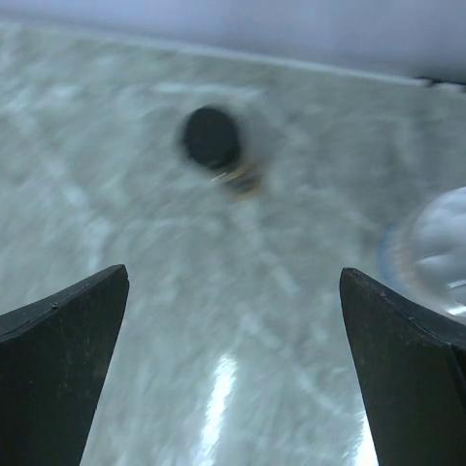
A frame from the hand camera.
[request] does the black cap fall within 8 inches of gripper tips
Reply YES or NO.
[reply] YES.
